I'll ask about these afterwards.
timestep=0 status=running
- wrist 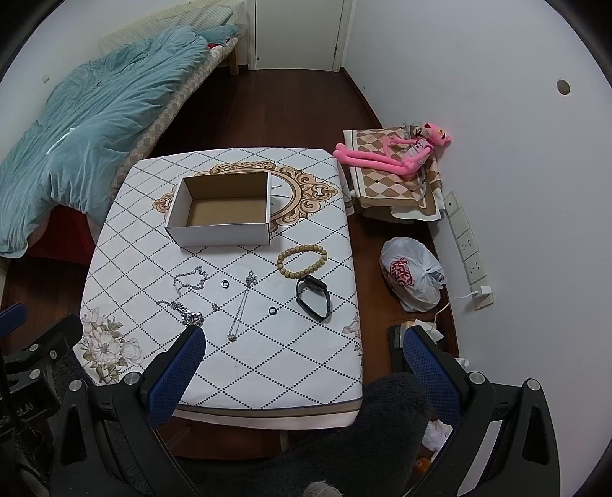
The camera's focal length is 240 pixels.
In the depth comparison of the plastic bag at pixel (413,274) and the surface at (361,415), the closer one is the surface at (361,415).
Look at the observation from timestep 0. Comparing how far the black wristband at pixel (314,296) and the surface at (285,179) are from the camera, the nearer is the black wristband at pixel (314,296).
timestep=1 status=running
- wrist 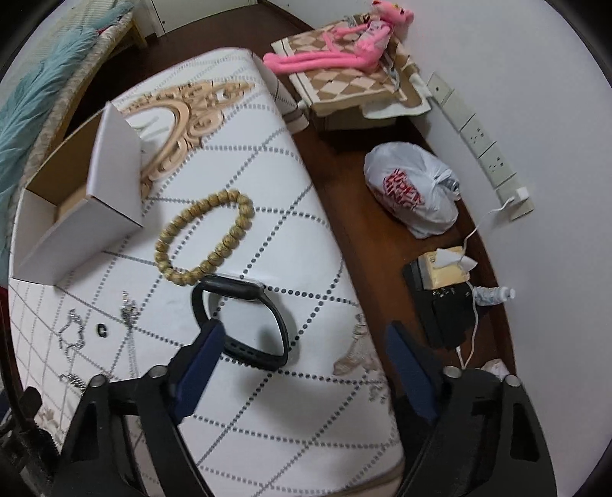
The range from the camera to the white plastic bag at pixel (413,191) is 46.5 cm.
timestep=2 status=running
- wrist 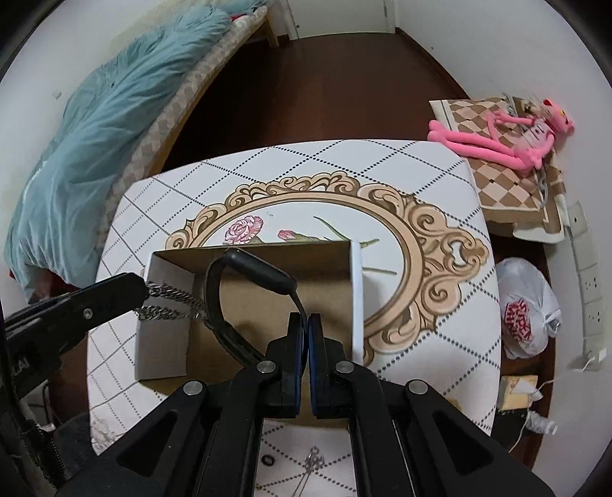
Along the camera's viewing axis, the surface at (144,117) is 38.0 cm out.
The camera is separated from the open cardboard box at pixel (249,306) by 21.9 cm.
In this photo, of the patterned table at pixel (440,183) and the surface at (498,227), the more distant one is the surface at (498,227).
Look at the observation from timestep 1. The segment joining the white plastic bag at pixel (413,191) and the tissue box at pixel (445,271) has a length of 22.1 cm.
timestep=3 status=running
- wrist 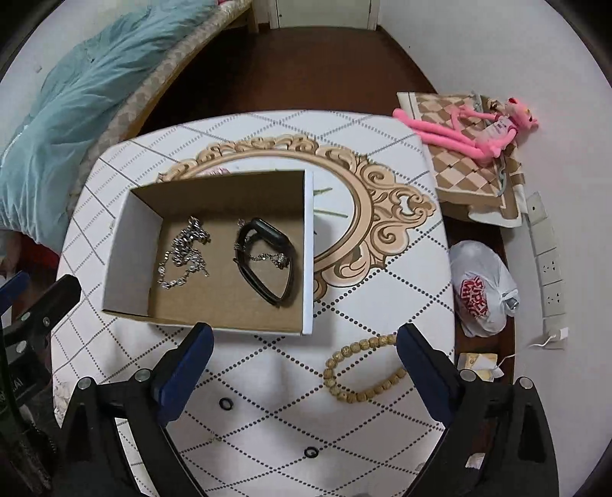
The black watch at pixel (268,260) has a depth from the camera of 22.0 cm.
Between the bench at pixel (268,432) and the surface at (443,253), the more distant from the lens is the surface at (443,253).
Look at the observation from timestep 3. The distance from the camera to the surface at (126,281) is 17.8 cm.
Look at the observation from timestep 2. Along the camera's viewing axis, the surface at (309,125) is 90.3 cm out.
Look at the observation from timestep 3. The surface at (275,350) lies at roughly 19.9 cm from the camera.
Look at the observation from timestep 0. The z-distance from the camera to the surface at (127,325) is 33.0 cm.
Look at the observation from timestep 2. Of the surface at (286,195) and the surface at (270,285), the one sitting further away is the surface at (286,195).
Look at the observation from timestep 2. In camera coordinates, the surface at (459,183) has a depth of 21.6 cm.
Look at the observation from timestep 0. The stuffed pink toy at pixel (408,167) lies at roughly 72.8 cm from the camera.
